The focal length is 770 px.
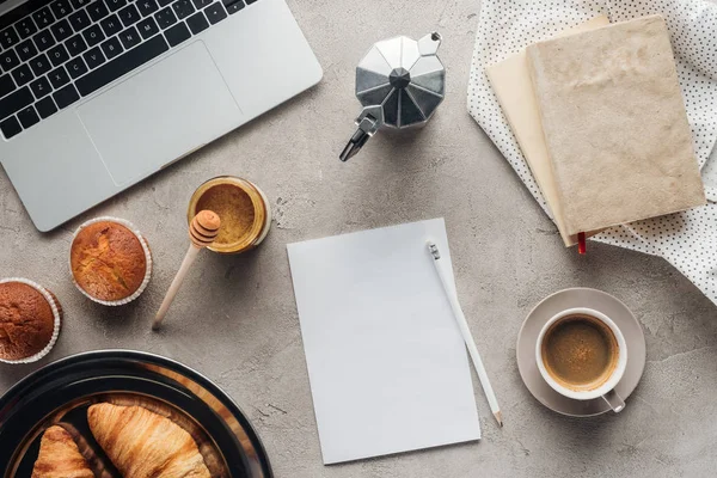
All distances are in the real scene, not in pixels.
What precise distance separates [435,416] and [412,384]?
48 mm

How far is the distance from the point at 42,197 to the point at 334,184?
35 cm

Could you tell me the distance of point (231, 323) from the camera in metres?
0.97

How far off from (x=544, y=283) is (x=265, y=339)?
35cm

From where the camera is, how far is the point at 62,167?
3.03 ft

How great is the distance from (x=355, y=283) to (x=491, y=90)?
293 millimetres

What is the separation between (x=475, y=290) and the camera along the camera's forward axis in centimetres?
97

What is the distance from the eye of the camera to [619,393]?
37.3 inches

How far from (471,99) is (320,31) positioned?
206 mm

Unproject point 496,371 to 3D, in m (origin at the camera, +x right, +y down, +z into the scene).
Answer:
(0.17, 0.16, 0.96)

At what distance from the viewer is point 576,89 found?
91 centimetres

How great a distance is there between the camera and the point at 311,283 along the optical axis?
96cm

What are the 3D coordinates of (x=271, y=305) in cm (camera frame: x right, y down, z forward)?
(-11, 8, 97)

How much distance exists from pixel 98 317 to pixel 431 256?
0.42 meters

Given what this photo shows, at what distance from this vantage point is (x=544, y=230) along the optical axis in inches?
38.0

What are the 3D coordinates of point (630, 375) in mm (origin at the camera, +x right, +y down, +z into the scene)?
(333, 168, 948)

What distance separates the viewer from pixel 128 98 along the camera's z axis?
0.92m

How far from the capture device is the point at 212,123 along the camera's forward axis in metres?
0.93
